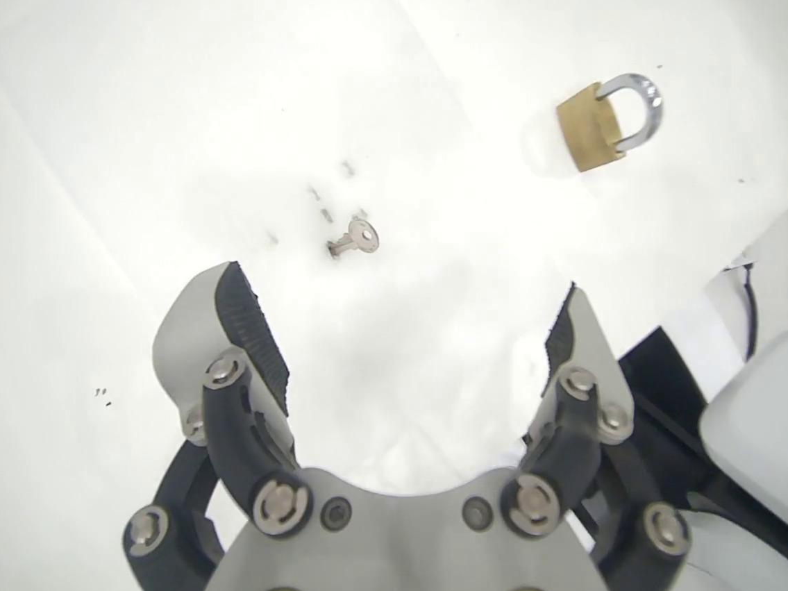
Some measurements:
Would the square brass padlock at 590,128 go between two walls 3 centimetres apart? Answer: No.
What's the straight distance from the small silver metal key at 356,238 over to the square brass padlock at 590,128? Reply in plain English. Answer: Close to 15.0 centimetres.
